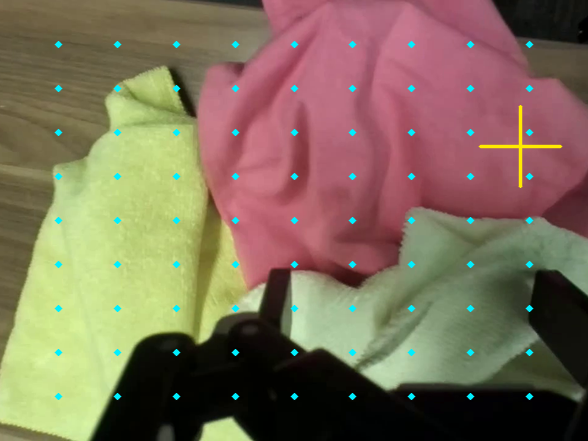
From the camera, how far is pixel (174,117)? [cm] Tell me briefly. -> Pixel (174,117) appears at a camera distance of 22.8 cm.
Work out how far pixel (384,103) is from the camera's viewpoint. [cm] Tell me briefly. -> Pixel (384,103) is at a depth of 20.4 cm.
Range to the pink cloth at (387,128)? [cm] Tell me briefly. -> The distance from the camera to the pink cloth at (387,128) is 20.6 cm.
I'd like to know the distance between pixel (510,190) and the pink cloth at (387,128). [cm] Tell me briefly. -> The distance of pixel (510,190) from the pink cloth at (387,128) is about 6.5 cm.
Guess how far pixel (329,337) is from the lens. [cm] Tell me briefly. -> Pixel (329,337) sits 21.4 cm from the camera.
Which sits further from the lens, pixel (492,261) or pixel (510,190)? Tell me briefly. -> Ranking pixel (510,190) and pixel (492,261) by depth, the farther comes out as pixel (510,190).
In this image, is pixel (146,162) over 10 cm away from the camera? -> Yes
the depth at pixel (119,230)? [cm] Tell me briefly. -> The depth of pixel (119,230) is 22.1 cm.
